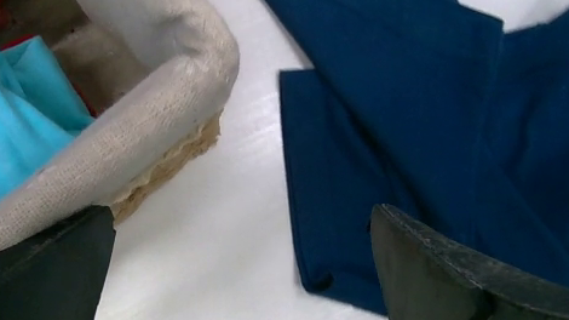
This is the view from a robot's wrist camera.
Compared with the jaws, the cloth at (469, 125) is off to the right.
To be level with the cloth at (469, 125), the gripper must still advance 11 centimetres.
